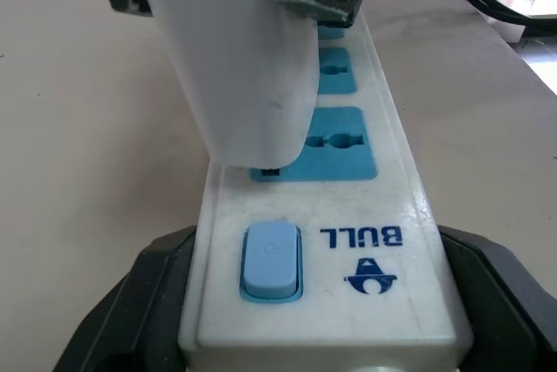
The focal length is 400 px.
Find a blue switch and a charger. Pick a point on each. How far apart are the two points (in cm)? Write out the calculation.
Blue switch: at (271, 261), depth ≈ 8.2 cm
Charger: at (238, 69), depth ≈ 6.9 cm
Offset in the image plane ≈ 3.6 cm
Depth offset = 8.2 - 6.9 = 1.3 cm
Total distance = √(offset in the image plane² + depth offset²) = √(3.6² + 1.3²) = 3.8 cm
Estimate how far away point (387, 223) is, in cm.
9.1
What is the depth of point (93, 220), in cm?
13.4
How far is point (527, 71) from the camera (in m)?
0.193
